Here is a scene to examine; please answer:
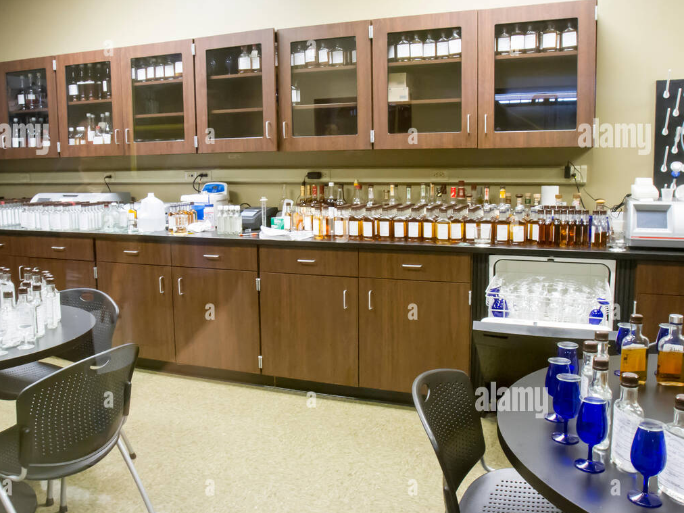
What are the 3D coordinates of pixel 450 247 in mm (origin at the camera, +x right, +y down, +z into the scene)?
(560, -45, 3101)

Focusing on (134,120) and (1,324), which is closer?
(1,324)

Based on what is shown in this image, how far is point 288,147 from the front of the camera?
3.71 meters

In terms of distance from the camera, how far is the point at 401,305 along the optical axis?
3.24 m

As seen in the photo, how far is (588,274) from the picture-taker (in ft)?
10.1

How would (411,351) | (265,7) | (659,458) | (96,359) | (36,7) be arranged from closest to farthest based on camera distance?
1. (659,458)
2. (96,359)
3. (411,351)
4. (265,7)
5. (36,7)

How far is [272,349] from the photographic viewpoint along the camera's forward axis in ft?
11.5

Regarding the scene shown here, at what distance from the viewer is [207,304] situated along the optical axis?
3630 mm

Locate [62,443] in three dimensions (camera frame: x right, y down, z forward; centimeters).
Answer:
(-87, 58, 181)

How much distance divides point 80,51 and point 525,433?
14.8ft

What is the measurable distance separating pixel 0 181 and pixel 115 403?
398cm

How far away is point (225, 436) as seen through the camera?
2.93 meters

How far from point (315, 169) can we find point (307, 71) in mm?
661

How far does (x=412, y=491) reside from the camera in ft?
8.04

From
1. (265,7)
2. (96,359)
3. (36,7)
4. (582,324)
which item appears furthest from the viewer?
(36,7)

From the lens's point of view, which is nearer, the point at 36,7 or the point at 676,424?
the point at 676,424

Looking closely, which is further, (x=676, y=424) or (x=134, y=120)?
(x=134, y=120)

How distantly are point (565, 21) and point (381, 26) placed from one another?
3.22ft

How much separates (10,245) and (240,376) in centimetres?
205

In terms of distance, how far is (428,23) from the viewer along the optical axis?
3354mm

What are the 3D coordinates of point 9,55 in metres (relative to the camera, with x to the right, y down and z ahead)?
(-2.84, -1.71, 4.92)

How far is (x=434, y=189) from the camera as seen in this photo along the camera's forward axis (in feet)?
12.3

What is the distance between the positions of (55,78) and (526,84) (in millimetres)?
3296
